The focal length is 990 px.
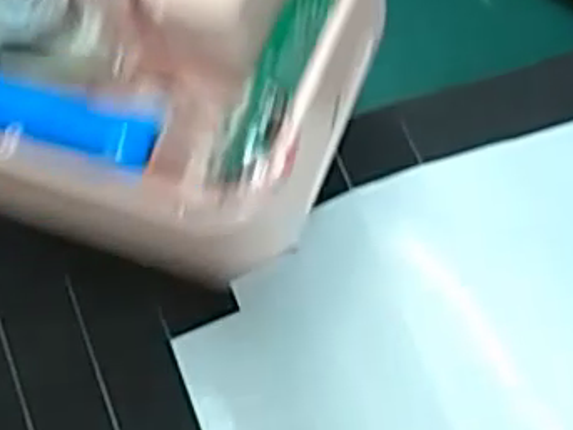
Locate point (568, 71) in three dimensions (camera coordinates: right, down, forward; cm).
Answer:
(9.9, -5.0, 33.7)

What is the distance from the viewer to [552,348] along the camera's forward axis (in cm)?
30.7

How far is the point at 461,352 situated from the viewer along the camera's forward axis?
0.312 m

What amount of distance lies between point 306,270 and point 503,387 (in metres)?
0.072

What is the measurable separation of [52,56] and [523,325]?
16.4cm

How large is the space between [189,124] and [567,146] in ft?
0.470

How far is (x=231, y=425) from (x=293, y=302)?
43 millimetres

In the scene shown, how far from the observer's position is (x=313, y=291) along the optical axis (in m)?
0.320

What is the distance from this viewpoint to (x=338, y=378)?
316 mm

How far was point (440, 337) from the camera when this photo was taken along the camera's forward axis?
0.314 metres

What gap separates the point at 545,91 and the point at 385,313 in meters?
0.095

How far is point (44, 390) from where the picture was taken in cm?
32.3

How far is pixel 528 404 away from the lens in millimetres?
306

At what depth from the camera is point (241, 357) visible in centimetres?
32.0

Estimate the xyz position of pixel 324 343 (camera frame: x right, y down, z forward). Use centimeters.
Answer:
(1.3, 4.1, 31.8)

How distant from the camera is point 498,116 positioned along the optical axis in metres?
0.328

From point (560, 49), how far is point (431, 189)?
0.075 meters

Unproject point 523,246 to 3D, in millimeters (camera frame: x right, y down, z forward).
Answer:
(76, 10, 314)
